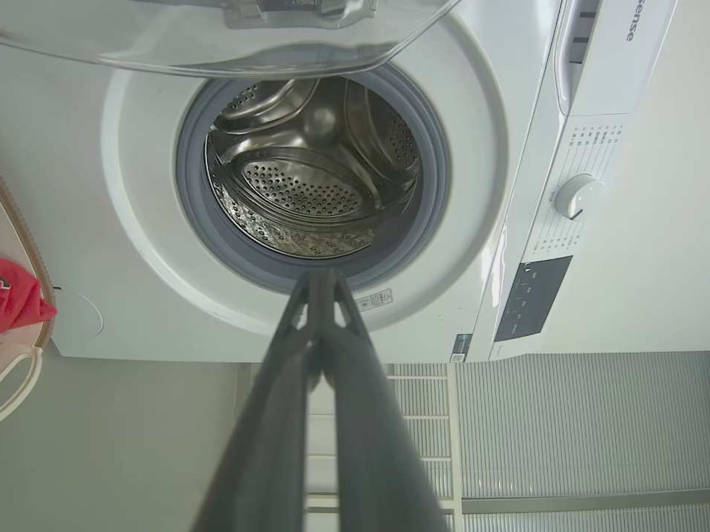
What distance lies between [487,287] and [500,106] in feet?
0.83

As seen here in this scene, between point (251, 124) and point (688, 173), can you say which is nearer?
point (688, 173)

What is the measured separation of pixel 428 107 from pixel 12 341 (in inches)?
22.39

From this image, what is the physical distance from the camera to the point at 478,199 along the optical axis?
470 millimetres

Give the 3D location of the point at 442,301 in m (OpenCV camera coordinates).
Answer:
(0.128, 0.054, 0.550)

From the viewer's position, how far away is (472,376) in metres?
2.16

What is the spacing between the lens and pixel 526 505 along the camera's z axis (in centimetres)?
199.3

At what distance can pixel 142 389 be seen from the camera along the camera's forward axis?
0.92m

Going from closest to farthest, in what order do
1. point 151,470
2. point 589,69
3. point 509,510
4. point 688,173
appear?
point 589,69 < point 688,173 < point 151,470 < point 509,510

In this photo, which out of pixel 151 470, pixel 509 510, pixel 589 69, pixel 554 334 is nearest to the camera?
pixel 589 69

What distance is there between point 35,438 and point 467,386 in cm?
202.2

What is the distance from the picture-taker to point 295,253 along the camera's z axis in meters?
0.57

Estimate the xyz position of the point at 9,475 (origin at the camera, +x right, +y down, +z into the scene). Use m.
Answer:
(-0.544, 0.333, 0.527)

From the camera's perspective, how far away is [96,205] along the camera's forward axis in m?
0.44

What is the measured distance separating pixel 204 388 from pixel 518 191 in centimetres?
129.7

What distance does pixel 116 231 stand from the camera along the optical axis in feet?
1.52

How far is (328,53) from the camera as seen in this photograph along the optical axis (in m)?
0.37

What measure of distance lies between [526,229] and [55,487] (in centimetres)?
90.8

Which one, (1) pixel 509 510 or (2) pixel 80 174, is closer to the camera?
(2) pixel 80 174

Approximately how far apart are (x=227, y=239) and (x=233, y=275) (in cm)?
5.7

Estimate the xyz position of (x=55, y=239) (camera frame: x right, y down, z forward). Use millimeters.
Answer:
(-410, -36, 468)

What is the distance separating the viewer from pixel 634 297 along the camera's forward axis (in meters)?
0.62

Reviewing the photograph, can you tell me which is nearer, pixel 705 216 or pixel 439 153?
pixel 439 153
